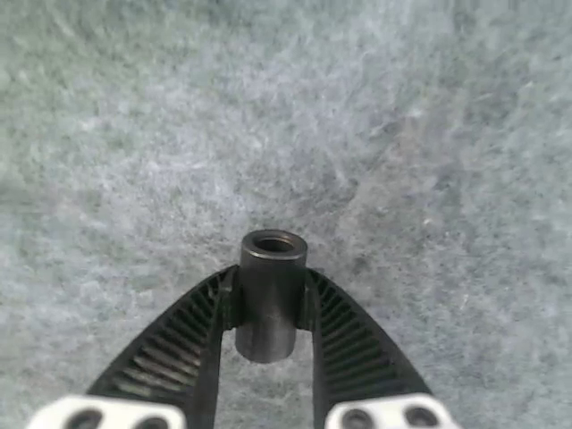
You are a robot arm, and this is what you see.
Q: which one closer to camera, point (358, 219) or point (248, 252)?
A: point (248, 252)
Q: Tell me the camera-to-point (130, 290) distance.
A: 0.133 m
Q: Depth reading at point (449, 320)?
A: 0.141 m
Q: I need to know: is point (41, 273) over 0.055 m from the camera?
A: yes
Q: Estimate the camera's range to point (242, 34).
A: 0.120 m
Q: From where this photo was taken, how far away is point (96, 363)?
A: 0.137 m
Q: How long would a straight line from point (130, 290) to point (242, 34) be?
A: 0.088 m
